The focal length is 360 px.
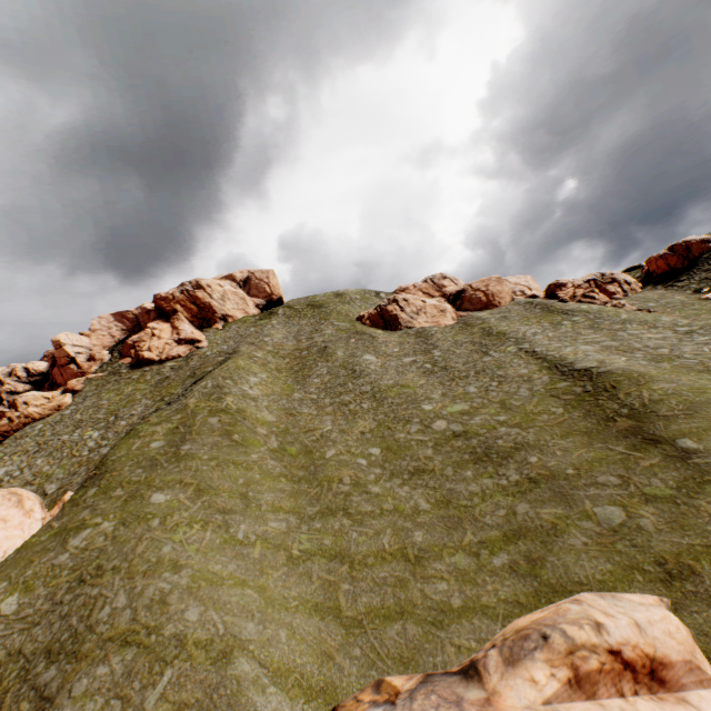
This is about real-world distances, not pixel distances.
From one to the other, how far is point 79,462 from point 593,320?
2294 inches

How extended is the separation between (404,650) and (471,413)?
18.3m

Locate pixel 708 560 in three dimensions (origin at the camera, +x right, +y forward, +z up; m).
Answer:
(13.14, 13.24, -7.63)

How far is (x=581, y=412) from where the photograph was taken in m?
24.5

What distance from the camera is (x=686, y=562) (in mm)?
13469

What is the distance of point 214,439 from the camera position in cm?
2836

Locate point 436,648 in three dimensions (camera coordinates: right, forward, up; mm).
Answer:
(2988, 13188, -10859)

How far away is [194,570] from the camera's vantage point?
16.0m

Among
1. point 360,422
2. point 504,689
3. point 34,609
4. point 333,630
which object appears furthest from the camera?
point 360,422

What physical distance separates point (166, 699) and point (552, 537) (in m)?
16.2

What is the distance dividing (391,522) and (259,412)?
17604mm

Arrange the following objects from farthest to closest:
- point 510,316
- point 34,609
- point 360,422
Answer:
point 510,316 > point 360,422 > point 34,609

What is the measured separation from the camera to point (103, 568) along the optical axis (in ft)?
55.0

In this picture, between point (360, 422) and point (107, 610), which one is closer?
point (107, 610)

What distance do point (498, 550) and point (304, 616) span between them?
921cm

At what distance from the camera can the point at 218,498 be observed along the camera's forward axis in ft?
71.1

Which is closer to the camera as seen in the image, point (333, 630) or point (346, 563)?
point (333, 630)

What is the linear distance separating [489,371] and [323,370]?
63.2ft

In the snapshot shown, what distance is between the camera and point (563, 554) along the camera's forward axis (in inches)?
609

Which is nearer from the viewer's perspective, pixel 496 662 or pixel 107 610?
pixel 496 662

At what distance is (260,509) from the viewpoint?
21.5 metres

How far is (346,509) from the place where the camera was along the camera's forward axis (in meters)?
21.6

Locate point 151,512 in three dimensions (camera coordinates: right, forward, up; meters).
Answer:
(-11.58, 20.19, -8.93)
